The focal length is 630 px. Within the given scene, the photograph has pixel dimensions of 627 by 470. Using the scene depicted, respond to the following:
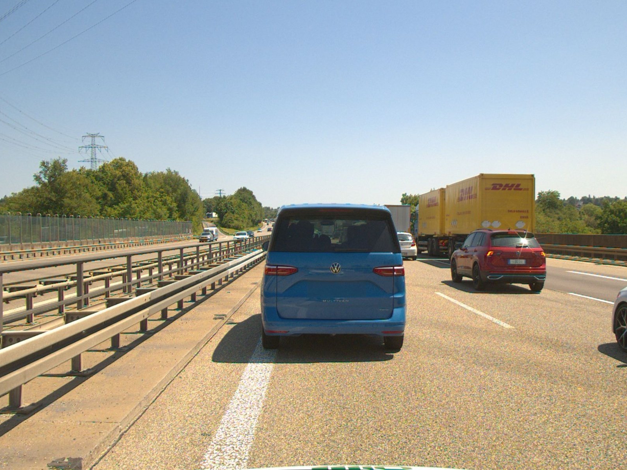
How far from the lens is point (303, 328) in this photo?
763cm

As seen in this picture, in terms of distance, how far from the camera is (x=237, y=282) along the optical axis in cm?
1822

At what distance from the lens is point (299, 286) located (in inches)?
305

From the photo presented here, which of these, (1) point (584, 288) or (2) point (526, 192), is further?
(2) point (526, 192)

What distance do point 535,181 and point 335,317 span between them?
75.7 ft

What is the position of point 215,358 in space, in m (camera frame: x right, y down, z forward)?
(-1.19, 1.44, 7.76)

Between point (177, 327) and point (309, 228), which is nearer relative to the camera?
point (309, 228)

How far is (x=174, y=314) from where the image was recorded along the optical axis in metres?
11.2

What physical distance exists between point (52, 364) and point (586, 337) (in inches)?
301

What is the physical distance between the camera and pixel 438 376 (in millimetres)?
6821

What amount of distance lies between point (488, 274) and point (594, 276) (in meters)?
8.01

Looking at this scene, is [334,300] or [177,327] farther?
[177,327]

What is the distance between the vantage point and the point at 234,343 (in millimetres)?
8866

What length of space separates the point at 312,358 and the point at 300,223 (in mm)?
1615

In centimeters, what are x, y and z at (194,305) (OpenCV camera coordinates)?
(-233, 132, 1254)

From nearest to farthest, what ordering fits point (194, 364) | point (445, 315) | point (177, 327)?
point (194, 364) < point (177, 327) < point (445, 315)

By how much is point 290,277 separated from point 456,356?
231 cm

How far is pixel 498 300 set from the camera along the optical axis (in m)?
14.4

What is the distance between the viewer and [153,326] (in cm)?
980

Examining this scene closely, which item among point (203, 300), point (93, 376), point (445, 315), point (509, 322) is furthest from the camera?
point (203, 300)

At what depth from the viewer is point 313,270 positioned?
7693mm

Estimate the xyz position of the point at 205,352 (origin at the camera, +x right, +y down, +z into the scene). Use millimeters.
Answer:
(-1392, 1436, 8167)

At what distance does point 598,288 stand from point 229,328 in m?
11.8
